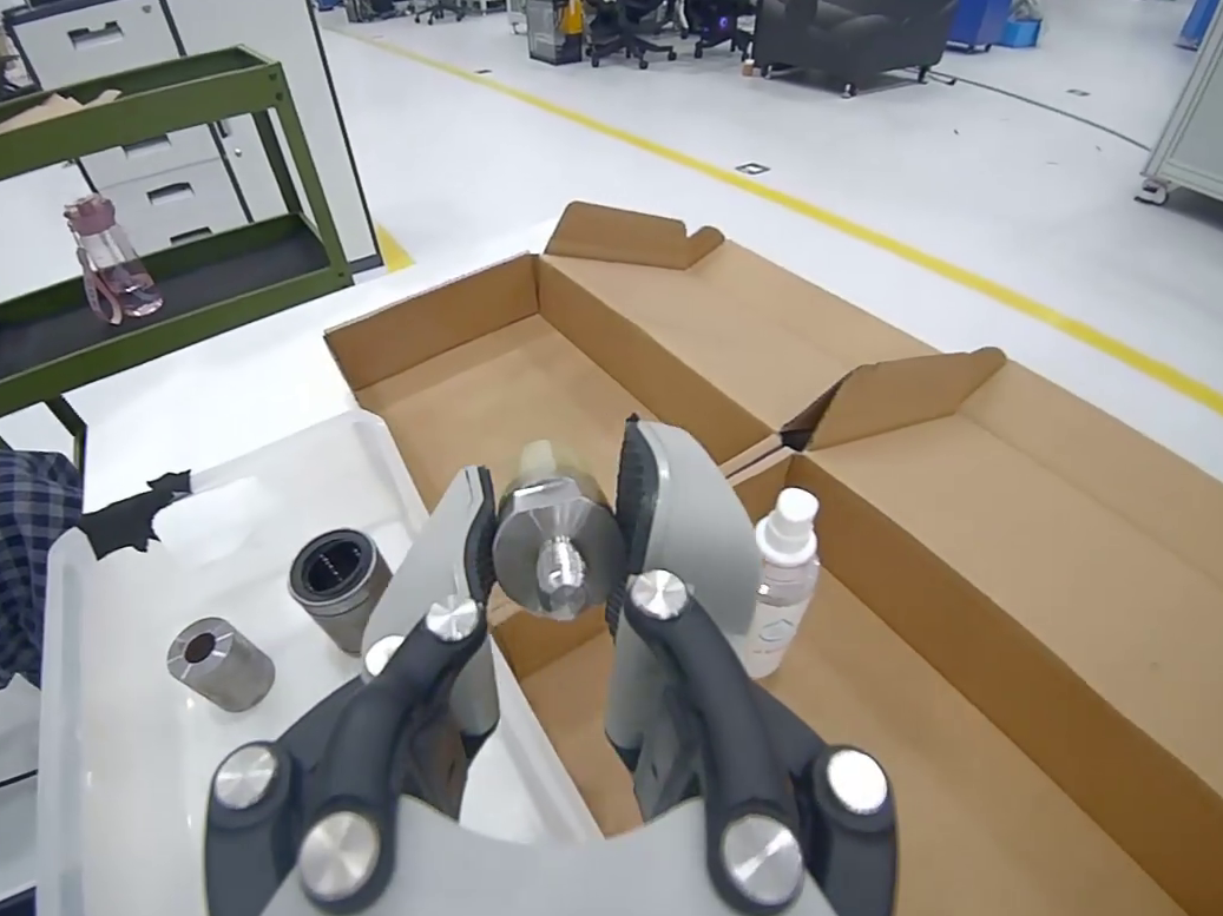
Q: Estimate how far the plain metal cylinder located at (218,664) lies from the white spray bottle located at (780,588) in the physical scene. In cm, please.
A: I get 29.5 cm.
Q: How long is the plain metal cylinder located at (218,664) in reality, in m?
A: About 0.060 m, I think.
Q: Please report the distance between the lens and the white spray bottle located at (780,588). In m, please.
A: 0.247 m.
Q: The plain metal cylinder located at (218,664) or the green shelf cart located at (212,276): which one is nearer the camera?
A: It's the plain metal cylinder.
